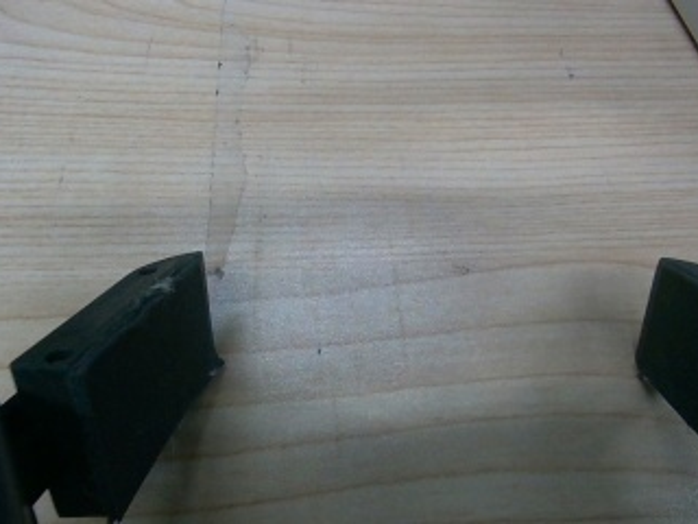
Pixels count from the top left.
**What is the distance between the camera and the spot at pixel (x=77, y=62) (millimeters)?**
159 millimeters.

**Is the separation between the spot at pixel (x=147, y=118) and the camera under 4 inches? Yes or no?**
No.

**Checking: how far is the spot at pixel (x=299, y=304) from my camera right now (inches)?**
4.7 inches.

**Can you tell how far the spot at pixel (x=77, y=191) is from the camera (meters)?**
0.136 meters.

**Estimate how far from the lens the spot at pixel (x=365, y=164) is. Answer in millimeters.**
138 millimeters.

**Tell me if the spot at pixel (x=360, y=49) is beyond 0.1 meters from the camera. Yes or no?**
Yes.

